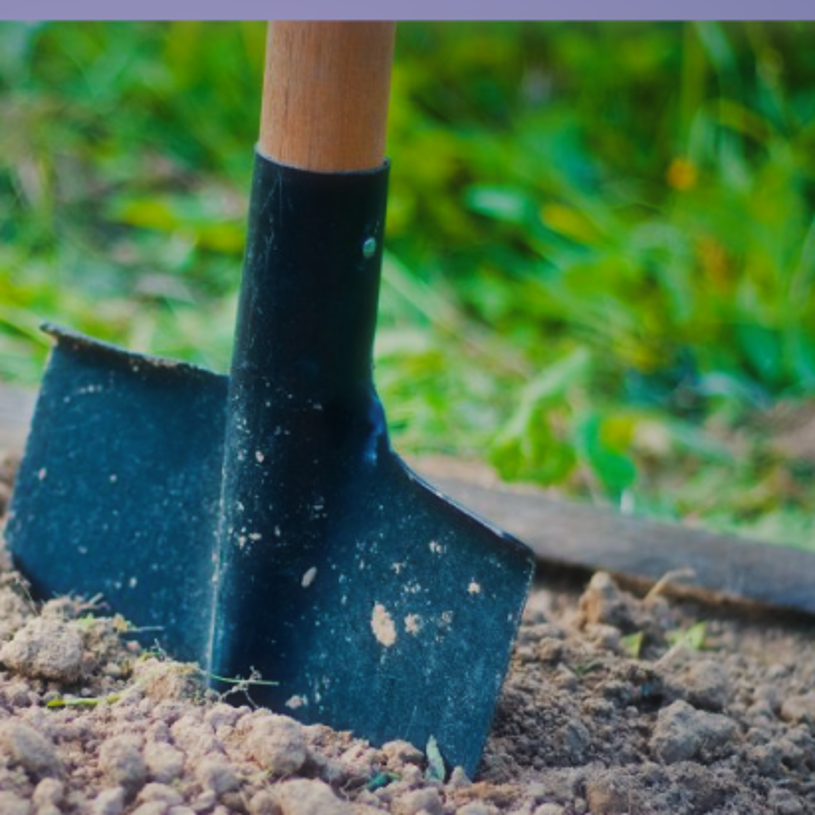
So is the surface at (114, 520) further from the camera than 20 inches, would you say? yes
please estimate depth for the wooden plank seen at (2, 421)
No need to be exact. roughly 38 inches
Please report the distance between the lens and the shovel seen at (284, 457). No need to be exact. roughly 32 inches
